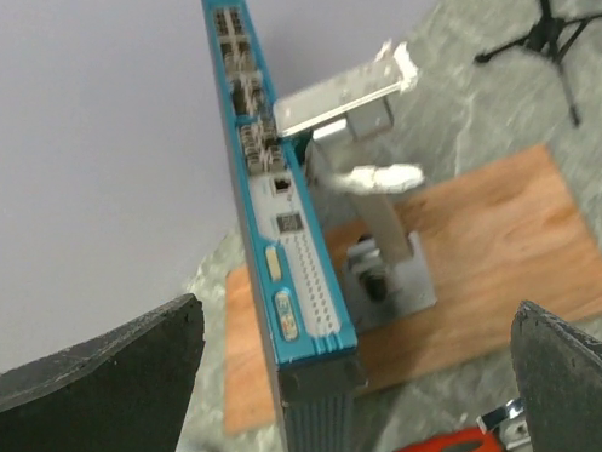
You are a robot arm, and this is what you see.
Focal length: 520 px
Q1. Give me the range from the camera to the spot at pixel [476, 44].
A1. about 29.3 inches

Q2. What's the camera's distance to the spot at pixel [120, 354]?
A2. about 4.1 inches

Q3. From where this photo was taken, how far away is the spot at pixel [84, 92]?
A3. about 24.5 inches

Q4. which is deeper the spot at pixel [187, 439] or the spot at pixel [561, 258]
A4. the spot at pixel [187, 439]

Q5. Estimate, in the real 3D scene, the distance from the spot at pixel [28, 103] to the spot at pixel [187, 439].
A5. about 16.0 inches

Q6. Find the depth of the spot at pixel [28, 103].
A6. about 23.5 inches

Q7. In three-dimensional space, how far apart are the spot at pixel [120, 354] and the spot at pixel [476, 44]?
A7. about 29.9 inches

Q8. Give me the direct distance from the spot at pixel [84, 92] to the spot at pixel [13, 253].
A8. about 7.9 inches

